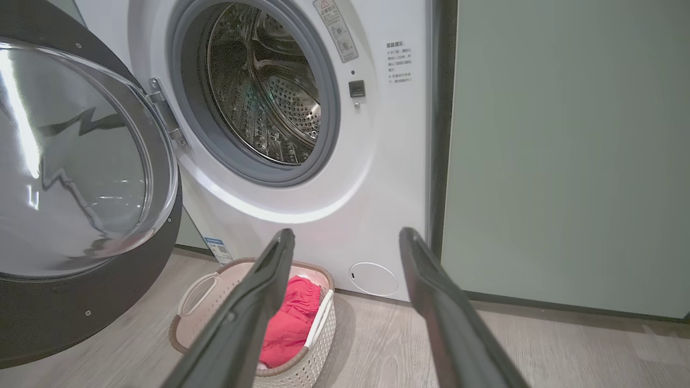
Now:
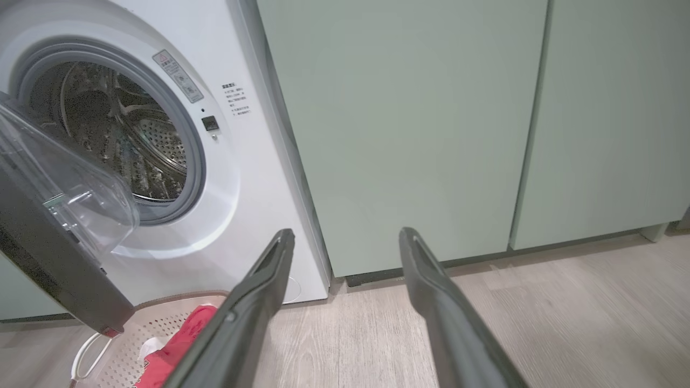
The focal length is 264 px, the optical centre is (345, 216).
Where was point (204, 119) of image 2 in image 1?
[351, 84]
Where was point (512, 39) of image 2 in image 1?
out of view
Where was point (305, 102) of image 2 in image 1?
[484, 75]
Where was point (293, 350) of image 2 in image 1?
[377, 349]
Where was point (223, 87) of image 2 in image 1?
[387, 46]
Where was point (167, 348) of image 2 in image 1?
hidden
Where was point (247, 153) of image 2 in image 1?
[390, 131]
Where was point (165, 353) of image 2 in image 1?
hidden
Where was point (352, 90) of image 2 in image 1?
[558, 67]
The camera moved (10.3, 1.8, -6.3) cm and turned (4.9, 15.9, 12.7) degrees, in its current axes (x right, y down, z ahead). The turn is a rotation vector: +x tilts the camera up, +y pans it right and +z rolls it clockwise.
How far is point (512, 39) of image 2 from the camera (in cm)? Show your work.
Match in image 1: out of view, so can't triangulate
Estimated depth ≈ 39.3 cm
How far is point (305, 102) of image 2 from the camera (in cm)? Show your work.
Match in image 1: (484, 75)
Lens distortion: small
Corrected for the turn = (484, 75) rotated by (-4.9, -15.9, -12.7) degrees = (371, 97)
Parallax in x = 371 − 305 = 66 px
Pixels from centre = 371 − 345 = 26 px
Depth = (focal length × move right − pixels from centre × move ahead) ÷ parallax = (264 × 10.3 − 26 × (-6.3)) ÷ 66 = (2719.2 − (-163.8)) ÷ 66 = 2883 ÷ 66 = 43.7 cm
